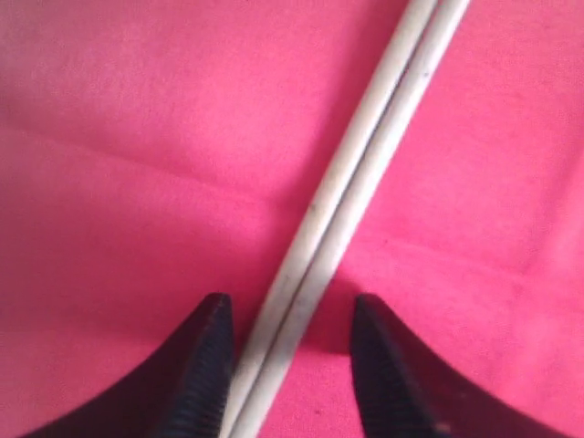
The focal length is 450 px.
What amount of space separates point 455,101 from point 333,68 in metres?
0.033

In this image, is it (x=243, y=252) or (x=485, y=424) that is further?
(x=243, y=252)

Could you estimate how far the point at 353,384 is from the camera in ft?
0.378

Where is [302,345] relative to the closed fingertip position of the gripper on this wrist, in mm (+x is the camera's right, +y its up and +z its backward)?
(2, -6, -4)

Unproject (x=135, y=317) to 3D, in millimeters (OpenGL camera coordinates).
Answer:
(-43, -32, -125)

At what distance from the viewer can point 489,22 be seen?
11.6 cm

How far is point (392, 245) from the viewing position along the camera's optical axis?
122mm

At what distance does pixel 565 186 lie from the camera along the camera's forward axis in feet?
0.391

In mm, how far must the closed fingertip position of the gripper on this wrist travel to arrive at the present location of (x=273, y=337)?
7

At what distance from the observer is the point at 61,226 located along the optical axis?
12.3 cm

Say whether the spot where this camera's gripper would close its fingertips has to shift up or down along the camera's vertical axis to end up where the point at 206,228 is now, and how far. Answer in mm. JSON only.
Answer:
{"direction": "up", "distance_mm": 26}

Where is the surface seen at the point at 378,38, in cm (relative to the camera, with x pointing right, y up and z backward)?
(2.3, 4.2, -11.7)

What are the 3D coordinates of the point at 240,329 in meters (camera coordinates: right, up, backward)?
(-0.014, -0.035, -0.124)

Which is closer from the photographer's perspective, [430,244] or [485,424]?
[485,424]

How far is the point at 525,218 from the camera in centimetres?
12.0

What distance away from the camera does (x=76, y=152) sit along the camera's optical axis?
12.1cm

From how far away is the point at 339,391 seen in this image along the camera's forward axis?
12.5cm

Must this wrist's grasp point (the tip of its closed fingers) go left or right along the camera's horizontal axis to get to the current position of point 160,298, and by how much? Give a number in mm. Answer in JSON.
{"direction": "left", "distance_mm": 37}

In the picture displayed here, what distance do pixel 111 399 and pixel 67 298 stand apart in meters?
0.064

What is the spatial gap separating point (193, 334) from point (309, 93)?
0.219ft

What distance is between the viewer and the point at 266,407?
0.401ft

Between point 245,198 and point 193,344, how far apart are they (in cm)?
4.5

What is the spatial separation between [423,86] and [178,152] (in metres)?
0.067

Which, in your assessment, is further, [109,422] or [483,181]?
[483,181]
